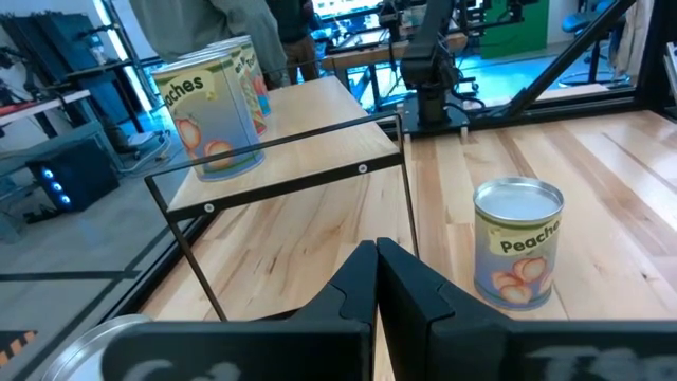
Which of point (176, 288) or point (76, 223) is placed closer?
point (176, 288)

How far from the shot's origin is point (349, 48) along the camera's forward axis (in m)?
1.911

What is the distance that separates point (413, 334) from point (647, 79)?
0.735 m

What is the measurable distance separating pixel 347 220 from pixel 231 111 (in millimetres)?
240

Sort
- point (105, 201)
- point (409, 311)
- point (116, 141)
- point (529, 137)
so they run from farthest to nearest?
1. point (116, 141)
2. point (105, 201)
3. point (529, 137)
4. point (409, 311)

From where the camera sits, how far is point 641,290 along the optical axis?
295 millimetres

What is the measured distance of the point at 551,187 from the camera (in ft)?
0.924

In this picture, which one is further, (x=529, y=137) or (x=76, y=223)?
(x=76, y=223)

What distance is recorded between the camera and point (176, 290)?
41.6 centimetres

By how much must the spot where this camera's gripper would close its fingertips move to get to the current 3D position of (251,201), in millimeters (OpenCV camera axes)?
(-85, -13, 173)

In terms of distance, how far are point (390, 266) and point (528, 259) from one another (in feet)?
0.768

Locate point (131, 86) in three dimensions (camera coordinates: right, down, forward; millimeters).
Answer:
(-2252, -1154, 3641)

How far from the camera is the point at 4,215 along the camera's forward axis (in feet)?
8.604

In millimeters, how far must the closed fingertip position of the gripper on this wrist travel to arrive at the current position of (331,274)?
289

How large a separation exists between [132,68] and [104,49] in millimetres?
375

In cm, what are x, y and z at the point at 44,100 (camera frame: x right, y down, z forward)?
(-257.5, -81.5, 294.0)

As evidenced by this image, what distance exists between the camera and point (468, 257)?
371 millimetres

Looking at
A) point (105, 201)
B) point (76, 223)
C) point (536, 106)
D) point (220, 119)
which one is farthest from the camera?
point (105, 201)

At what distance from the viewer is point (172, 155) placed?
348.8 centimetres

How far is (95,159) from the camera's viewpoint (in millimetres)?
2873

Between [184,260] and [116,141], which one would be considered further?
[116,141]

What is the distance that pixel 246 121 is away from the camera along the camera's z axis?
29.9cm

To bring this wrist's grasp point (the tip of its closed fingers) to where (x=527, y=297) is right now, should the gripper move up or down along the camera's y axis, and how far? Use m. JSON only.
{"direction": "down", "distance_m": 0.070}

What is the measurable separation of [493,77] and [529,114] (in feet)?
9.249

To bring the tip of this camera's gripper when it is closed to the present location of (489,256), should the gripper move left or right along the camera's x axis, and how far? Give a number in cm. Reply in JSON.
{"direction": "right", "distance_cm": 11.5}

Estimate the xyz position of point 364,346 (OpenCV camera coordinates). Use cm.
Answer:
(0.2, 1.6, 3.6)

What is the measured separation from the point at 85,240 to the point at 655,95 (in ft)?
9.471
